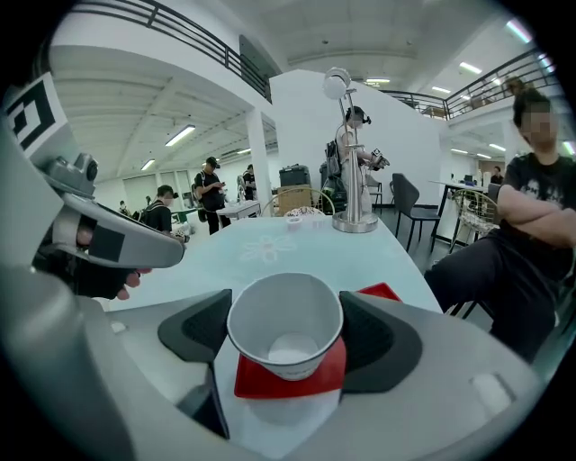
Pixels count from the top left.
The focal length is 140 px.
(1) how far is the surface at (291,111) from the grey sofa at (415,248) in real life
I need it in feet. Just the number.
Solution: not in this picture
